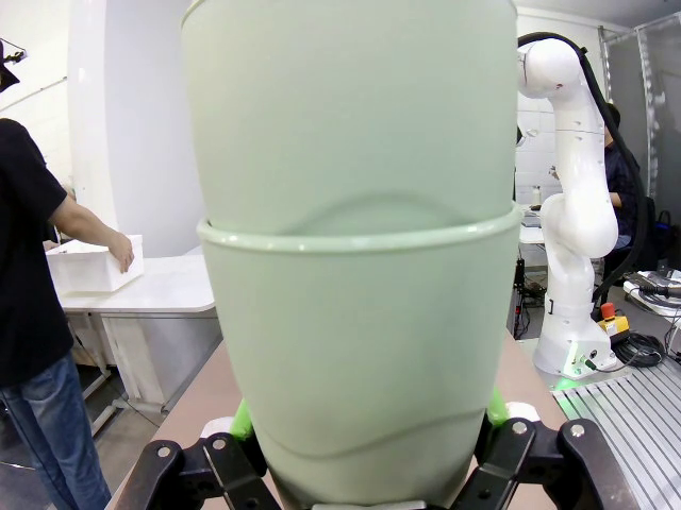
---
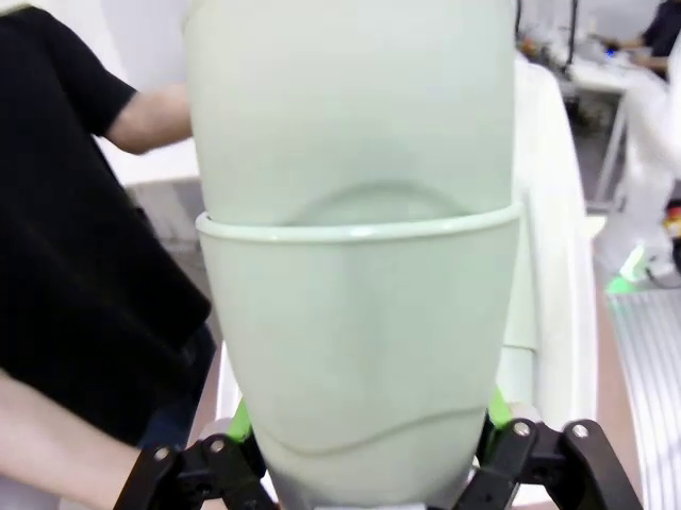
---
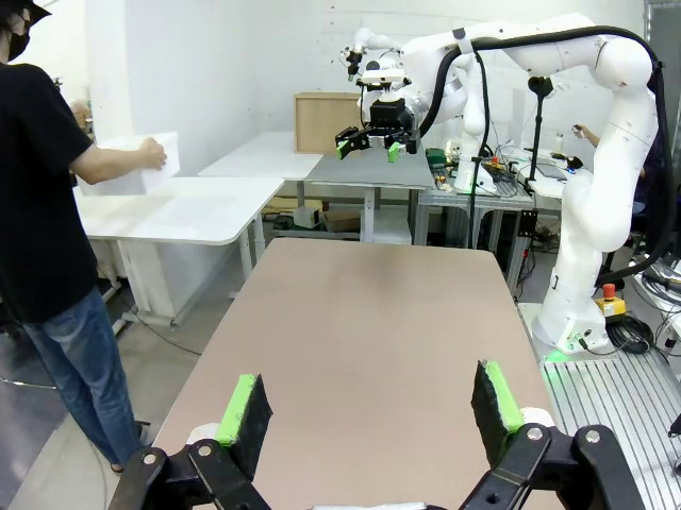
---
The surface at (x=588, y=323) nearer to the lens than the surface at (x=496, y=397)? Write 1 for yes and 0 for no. 0
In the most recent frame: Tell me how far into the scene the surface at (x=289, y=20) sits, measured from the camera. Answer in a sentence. From the lens, the surface at (x=289, y=20) is about 309.9 cm away.
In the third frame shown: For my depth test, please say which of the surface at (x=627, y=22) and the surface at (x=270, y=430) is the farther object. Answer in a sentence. As for the surface at (x=627, y=22) and the surface at (x=270, y=430), the farther away is the surface at (x=627, y=22).
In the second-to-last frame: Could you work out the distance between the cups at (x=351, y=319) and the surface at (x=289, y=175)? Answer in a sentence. The distance from the cups at (x=351, y=319) to the surface at (x=289, y=175) is 2.8 cm.
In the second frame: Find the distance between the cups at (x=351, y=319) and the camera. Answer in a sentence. Relative to the camera, the cups at (x=351, y=319) sit at a depth of 7.0 cm.
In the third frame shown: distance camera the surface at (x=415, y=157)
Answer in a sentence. As far as I can tell, the surface at (x=415, y=157) is 230.9 cm from the camera.
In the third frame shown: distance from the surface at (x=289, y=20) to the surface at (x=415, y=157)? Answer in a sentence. Taking depth into account, the surface at (x=289, y=20) and the surface at (x=415, y=157) are 203.9 cm apart.
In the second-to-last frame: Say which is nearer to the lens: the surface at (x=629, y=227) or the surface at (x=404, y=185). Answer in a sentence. Checking the surface at (x=629, y=227) against the surface at (x=404, y=185), the one with less depth is the surface at (x=404, y=185).
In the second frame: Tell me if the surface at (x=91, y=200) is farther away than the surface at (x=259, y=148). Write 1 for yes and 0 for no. 1
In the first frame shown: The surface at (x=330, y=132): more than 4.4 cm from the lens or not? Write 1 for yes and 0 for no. 1
